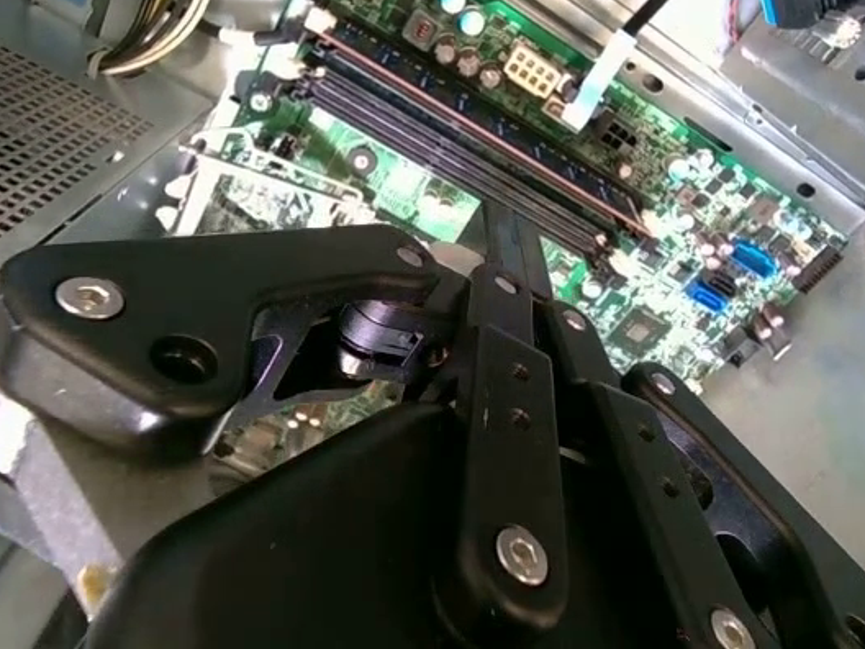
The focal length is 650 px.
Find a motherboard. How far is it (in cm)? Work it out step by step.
Position in the image: (652, 272)
Edge pixels: (263, 64), (788, 344)
Apparent span = √((788 − 263)² + (344 − 64)²) = 595 px
Actual span ≈ 24.6 cm
Distance = focal length × actual span / apparent span = 650 × 24.6 / 595 = 26.9 cm
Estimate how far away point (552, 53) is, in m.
0.240
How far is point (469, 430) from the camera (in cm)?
7.6
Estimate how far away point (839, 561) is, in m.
0.089
